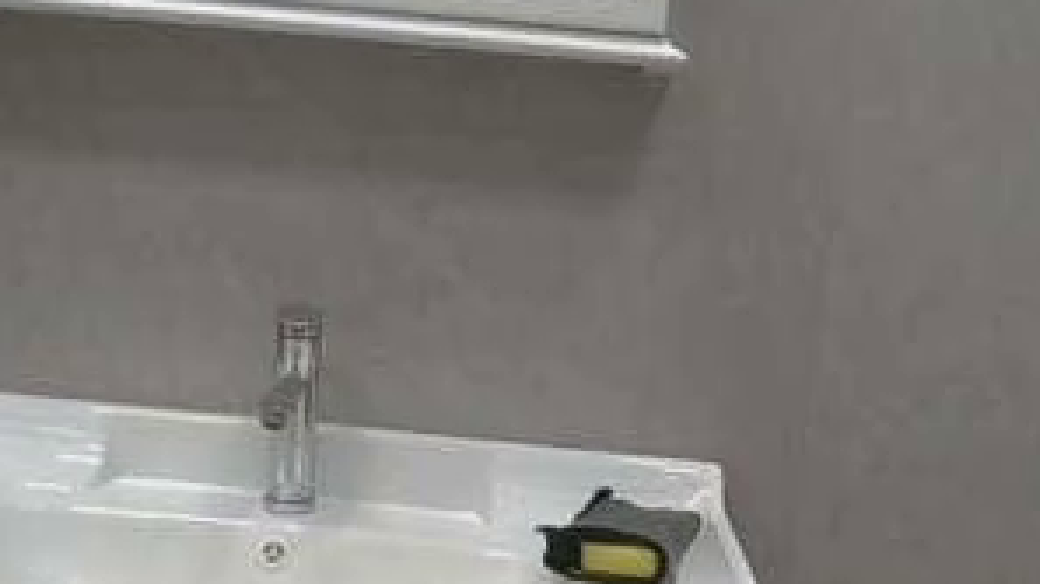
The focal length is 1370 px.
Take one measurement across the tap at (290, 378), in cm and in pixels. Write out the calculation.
Real size: about 19.8 cm
Endpoints: (287, 512), (292, 306)
Size in the image = sqrt((292 - 287)^2 + (512 - 306)^2) = 206 px
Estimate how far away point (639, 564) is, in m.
1.16
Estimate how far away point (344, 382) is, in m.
1.35
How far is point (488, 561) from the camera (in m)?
1.23
